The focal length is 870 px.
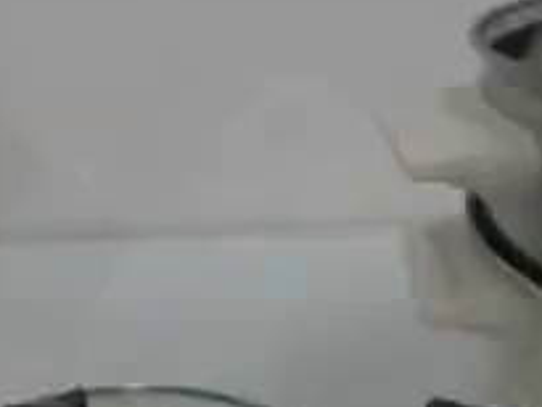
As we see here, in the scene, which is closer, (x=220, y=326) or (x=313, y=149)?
(x=220, y=326)

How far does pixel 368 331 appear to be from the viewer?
0.58 metres

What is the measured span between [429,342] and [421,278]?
0.22m

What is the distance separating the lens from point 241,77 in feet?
2.35

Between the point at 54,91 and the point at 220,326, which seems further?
the point at 54,91

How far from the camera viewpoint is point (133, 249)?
0.74m

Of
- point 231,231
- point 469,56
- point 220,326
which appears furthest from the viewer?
point 231,231

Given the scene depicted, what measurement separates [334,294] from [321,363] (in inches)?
3.53

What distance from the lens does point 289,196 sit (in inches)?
29.42

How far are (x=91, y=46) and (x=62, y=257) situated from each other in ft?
0.59

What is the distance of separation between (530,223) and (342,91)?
0.42 meters

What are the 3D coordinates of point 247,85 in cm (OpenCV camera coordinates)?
(-2.0, -9.7, 71.6)

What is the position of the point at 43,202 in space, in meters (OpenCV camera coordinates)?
(-0.204, -0.001, 0.770)

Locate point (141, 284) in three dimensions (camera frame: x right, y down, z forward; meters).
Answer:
(-0.102, 0.063, 0.677)

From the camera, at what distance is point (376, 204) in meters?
0.74

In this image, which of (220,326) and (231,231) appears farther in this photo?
(231,231)

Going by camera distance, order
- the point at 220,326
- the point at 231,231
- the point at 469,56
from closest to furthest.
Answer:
the point at 220,326
the point at 469,56
the point at 231,231

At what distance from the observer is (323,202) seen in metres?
0.74

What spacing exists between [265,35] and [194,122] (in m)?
0.10

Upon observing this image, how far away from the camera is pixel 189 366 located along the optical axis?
55.9cm

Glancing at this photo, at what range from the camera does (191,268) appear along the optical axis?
697 millimetres

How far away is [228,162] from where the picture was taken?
2.432 feet

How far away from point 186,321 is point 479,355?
0.20m
